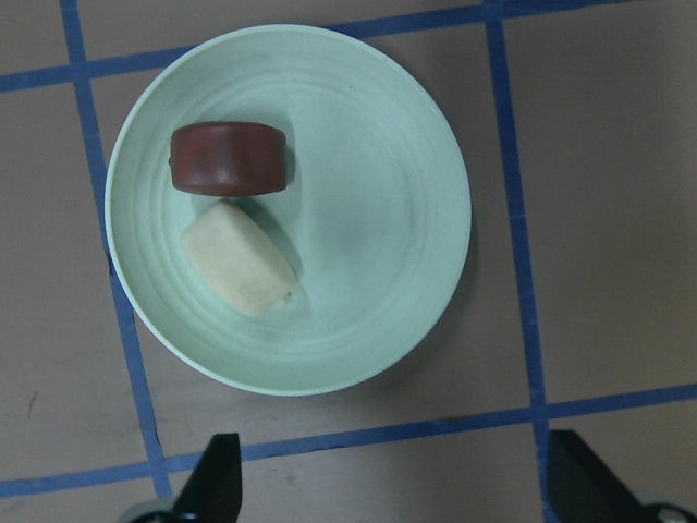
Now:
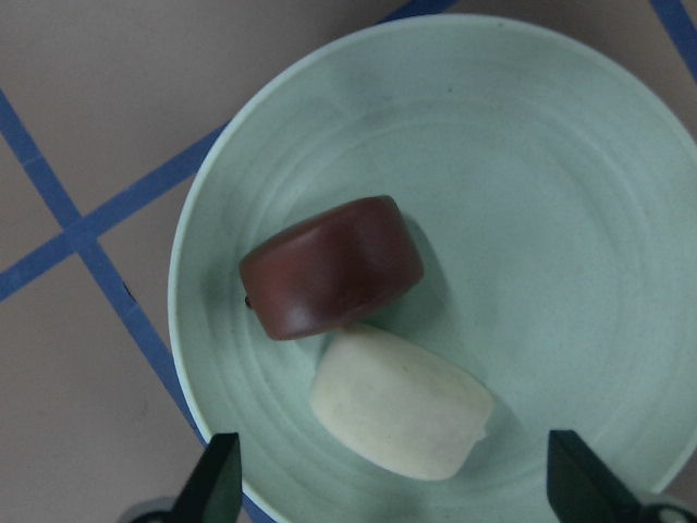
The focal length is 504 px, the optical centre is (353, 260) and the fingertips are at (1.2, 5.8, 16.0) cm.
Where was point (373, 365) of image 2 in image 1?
[226, 223]
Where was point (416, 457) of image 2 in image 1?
[228, 286]
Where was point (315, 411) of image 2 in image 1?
[182, 242]
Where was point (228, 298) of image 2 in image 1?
[159, 153]
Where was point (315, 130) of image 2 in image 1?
[258, 73]
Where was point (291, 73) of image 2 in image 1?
[253, 31]
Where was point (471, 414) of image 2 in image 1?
[271, 277]
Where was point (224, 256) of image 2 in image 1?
[167, 125]
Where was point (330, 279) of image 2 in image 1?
[222, 161]
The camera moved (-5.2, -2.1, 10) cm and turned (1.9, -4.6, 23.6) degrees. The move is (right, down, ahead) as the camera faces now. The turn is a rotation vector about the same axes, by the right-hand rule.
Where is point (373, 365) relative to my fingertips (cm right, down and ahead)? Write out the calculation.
In image 1: (226, 223)
Lens distortion: small
Without the rotation = (226, 223) rotated by (-1.9, 4.6, -23.6) degrees = (266, 285)
Disparity in x = 266 − 373 = -107 px
Pixels from centre = 266 − 353 = -87 px
Depth = (focal length × move right − pixels from centre × move ahead) ÷ disparity = (504 × (-5.2) − (-87) × 10) ÷ (-107) = (-2620.8 − (-870)) ÷ (-107) = -1750.8 ÷ (-107) = 16.4 cm
Right of the camera = (x − centre x) × depth ÷ focal length = (373 − 353) × 16.4 ÷ 504 = 0.7 cm
Down from the camera = (y − centre y) × depth ÷ focal length = (365 − 260) × 16.4 ÷ 504 = 3.4 cm
From the fingertips = (right, down, depth) − fingertips = (0.7, 3.4, 16.4) − (1.2, 5.8, 16.0) = (-0.5, -2.4, 0.4) cm
If I closed now, would that point be between the fingertips? no
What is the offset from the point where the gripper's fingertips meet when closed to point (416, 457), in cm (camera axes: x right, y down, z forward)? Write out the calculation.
In image 1: (228, 286)
Lens distortion: small
Without the rotation = (228, 286) rotated by (-1.9, 4.6, -23.6) degrees = (293, 341)
Disparity in x = 293 − 416 = -123 px
Pixels from centre = 293 − 353 = -60 px
Depth = (focal length × move right − pixels from centre × move ahead) ÷ disparity = (504 × (-5.2) − (-60) × 10) ÷ (-123) = (-2620.8 − (-600)) ÷ (-123) = -2020.8 ÷ (-123) = 16.4 cm
Right of the camera = (x − centre x) × depth ÷ focal length = (416 − 353) × 16.4 ÷ 504 = 2.0 cm
Down from the camera = (y − centre y) × depth ÷ focal length = (457 − 260) × 16.4 ÷ 504 = 6.4 cm
From the fingertips = (right, down, depth) − fingertips = (2.0, 6.4, 16.4) − (1.2, 5.8, 16.0) = (0.8, 0.6, 0.4) cm
If I closed now, would that point be between the fingertips? yes
